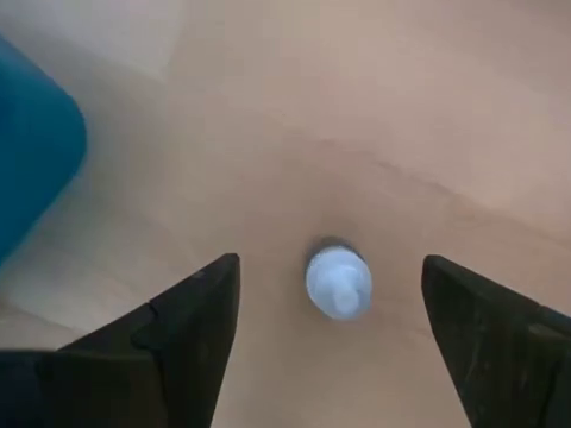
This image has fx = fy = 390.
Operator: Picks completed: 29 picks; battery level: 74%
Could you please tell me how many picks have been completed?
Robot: 29 picks
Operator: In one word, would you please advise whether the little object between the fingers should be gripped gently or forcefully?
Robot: Gently
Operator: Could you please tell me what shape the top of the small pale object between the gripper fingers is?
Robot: Its top is round.
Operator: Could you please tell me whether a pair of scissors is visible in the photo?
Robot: No, there is no pair of scissors in view.
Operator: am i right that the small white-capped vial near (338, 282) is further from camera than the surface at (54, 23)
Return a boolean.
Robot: False
